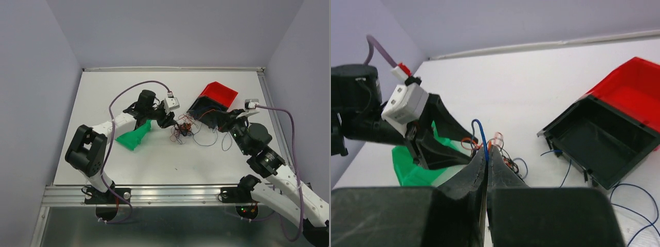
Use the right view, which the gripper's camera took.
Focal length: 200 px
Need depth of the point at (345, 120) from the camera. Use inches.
10.4 in
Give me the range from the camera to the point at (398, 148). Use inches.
21.6 in
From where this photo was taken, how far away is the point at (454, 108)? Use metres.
0.643 m
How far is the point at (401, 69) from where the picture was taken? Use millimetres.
247 mm
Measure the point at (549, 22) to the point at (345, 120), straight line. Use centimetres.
58.1 cm
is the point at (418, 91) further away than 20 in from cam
no
